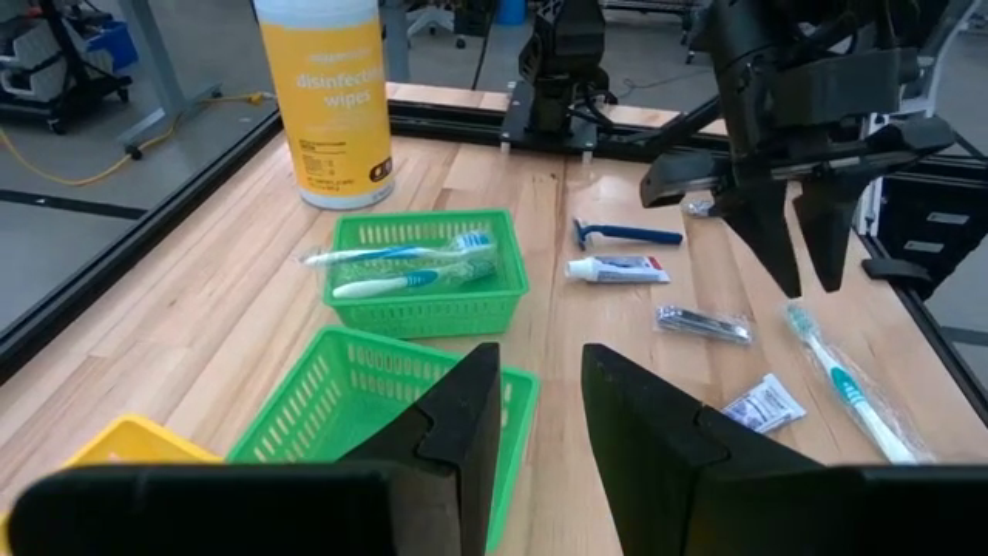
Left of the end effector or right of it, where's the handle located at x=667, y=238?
right
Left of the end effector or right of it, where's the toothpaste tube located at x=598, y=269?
right
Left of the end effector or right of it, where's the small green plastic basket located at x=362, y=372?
left
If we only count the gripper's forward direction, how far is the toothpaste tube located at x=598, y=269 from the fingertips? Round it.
34 cm
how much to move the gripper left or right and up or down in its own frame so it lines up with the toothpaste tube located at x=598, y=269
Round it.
8 cm to the right; 9 cm down
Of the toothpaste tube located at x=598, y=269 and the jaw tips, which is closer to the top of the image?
the toothpaste tube located at x=598, y=269
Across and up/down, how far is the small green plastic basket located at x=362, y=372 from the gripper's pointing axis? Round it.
11 cm to the left; 13 cm down
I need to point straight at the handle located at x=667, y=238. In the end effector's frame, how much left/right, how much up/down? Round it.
16 cm to the right; 8 cm down
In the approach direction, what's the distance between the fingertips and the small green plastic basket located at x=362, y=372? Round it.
21 cm
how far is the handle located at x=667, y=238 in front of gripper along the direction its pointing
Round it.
40 cm
